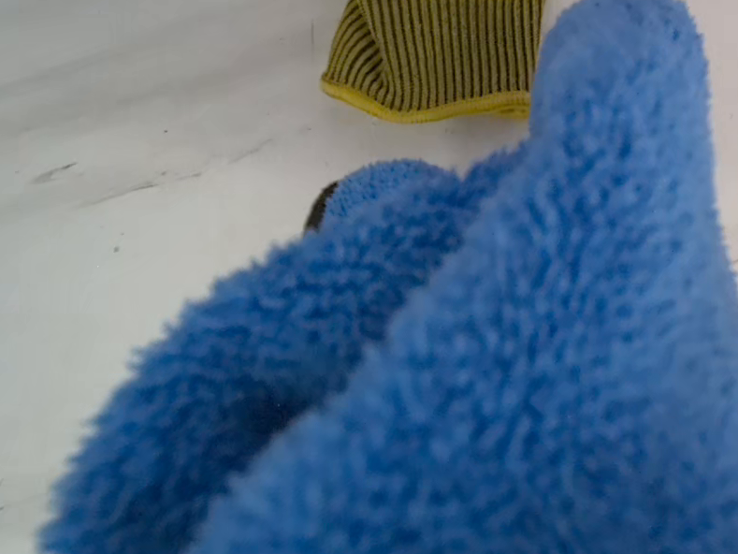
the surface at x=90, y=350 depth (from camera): 27.0 centimeters
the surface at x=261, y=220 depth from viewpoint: 25.0 centimeters
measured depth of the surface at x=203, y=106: 25.4 centimeters
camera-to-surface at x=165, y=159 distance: 25.9 centimeters
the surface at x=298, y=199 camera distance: 24.4 centimeters
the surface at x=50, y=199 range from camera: 27.1 centimeters
